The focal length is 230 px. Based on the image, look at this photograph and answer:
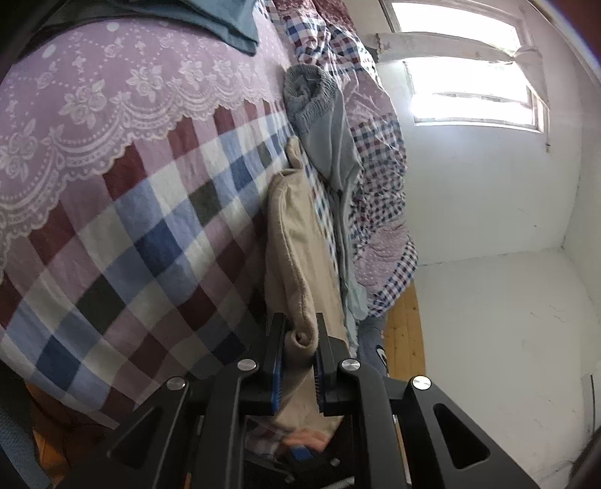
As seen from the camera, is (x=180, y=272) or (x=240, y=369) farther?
(x=180, y=272)

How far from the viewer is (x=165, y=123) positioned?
10.1cm

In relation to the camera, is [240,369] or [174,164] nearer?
[240,369]

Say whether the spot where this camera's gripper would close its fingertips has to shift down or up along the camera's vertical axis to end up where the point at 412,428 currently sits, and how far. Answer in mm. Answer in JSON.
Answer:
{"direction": "down", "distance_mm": 18}

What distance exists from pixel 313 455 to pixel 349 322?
633mm

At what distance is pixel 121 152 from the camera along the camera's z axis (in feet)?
0.263

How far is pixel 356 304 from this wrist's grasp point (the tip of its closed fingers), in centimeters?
78.2

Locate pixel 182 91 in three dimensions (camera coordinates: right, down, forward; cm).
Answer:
(-7.3, -10.8, 10.5)

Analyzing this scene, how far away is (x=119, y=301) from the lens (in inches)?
3.71

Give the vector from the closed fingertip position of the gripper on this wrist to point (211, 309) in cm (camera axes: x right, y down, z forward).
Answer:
(-5.8, -0.2, 1.8)

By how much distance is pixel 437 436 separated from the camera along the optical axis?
1.61 inches

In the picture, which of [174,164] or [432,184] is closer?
[174,164]

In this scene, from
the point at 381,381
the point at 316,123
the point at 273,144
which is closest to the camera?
the point at 381,381

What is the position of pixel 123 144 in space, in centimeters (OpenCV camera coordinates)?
(-8.6, -5.8, 8.1)

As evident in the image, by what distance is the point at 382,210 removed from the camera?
108.2 cm

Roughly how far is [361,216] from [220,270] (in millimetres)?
868

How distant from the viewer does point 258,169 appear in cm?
20.1

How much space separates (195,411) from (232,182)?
15.6 centimetres

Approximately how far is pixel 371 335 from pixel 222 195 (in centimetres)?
117.2

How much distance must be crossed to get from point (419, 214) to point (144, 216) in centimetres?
173.4

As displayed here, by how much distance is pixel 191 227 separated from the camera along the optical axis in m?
0.132

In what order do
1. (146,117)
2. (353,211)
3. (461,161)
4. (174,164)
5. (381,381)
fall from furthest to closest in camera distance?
(461,161) > (353,211) > (174,164) > (146,117) > (381,381)

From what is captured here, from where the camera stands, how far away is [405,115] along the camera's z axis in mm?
1073

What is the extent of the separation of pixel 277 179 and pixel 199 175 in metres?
0.103

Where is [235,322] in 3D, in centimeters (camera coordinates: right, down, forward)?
(-4.6, 4.7, 17.0)

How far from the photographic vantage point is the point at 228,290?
6.47 inches

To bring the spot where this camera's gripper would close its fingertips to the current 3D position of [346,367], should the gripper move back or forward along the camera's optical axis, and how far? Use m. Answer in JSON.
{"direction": "back", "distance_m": 0.054}
